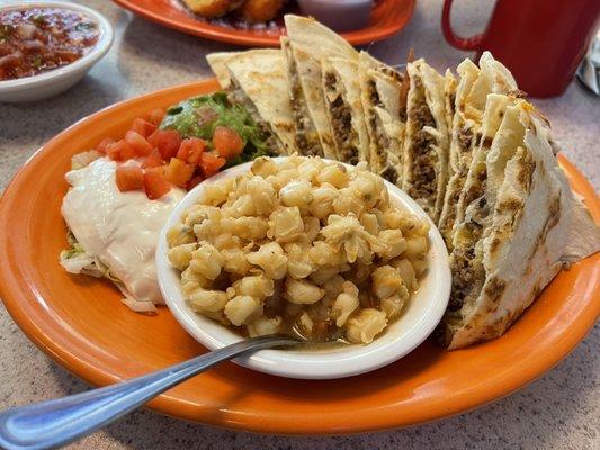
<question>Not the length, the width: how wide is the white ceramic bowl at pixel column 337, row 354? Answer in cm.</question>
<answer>11.5 cm.</answer>
